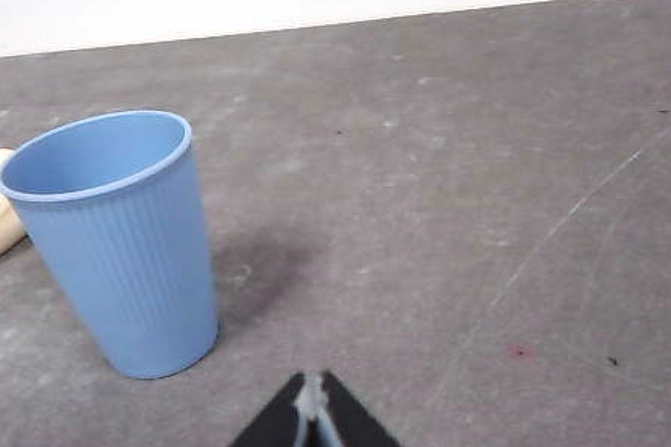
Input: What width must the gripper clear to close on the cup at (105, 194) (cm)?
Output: About 7 centimeters.
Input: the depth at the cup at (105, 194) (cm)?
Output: About 24 centimeters.
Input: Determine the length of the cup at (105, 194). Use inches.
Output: About 5 inches.
